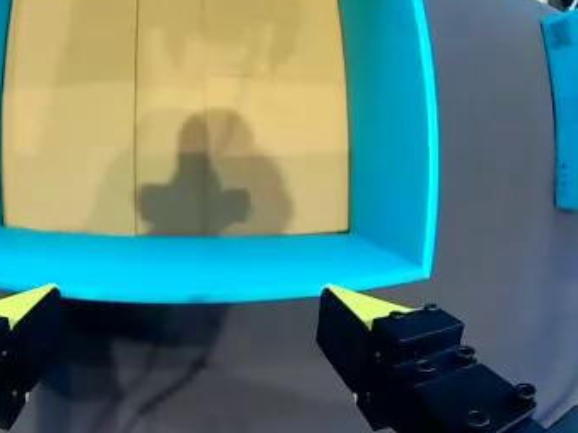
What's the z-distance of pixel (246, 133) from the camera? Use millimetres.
331

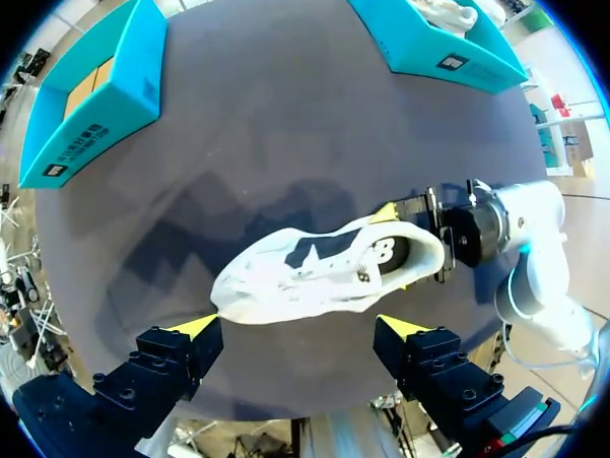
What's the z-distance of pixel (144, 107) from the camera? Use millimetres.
215

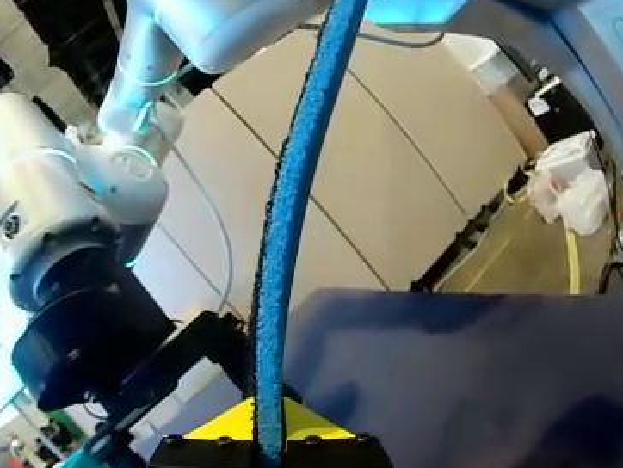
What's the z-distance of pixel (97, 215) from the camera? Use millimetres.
206

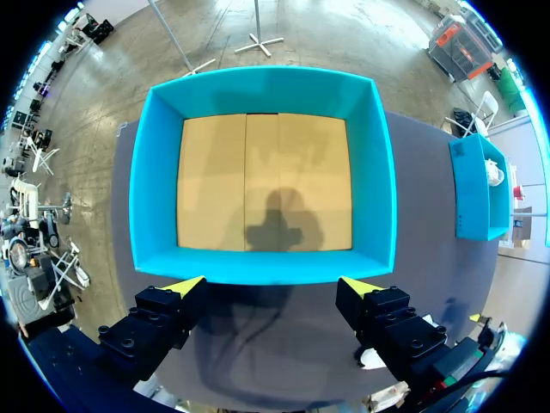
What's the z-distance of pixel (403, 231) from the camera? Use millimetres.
345

